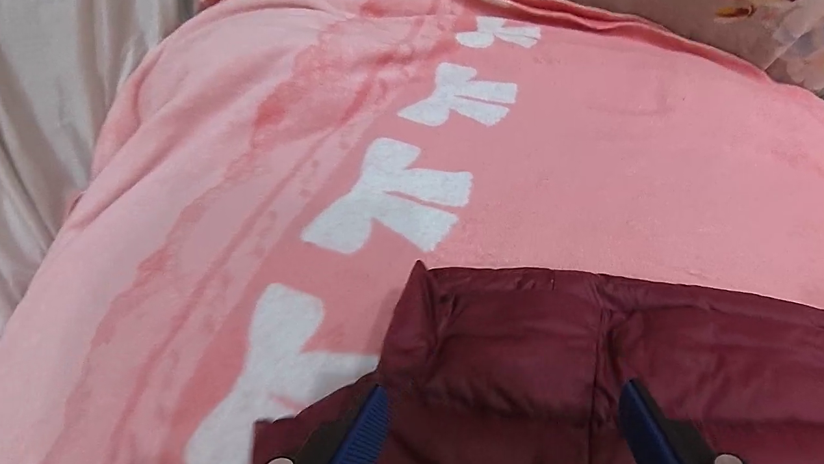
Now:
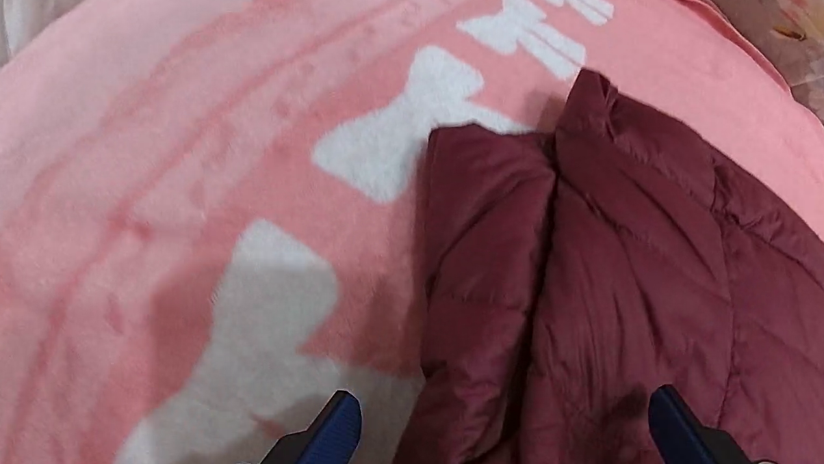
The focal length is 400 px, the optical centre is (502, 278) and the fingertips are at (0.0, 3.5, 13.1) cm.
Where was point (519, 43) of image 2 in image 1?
[374, 222]
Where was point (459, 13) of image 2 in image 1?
[312, 207]
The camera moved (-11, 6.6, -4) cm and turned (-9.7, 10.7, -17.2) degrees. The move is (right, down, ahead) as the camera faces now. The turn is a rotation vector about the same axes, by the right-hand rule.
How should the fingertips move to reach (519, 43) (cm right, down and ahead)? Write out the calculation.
In image 1: (374, 222)
Lens distortion: large, but it has little effect on this depth
Corrected for the turn = (374, 222) rotated by (9.7, -10.7, 17.2) degrees = (314, 91)
Parallax in x = 314 - 519 = -205 px
Pixels from centre = 314 - 502 = -188 px
Depth = (focal length * move right - pixels from centre * move ahead) / parallax = (400 * (-11) - (-188) * (-4)) / (-205) = (-4400 - 752) / (-205) = -5152 / (-205) = 25.1 cm
Right of the camera ~ 1.2 cm
Down from the camera ~ -16.8 cm
From the fingertips = (right, down, depth) - fingertips = (1.2, -16.8, 25.1) - (0.0, 3.5, 13.1) = (1.2, -20.3, 12.0) cm
Between the fingers? no
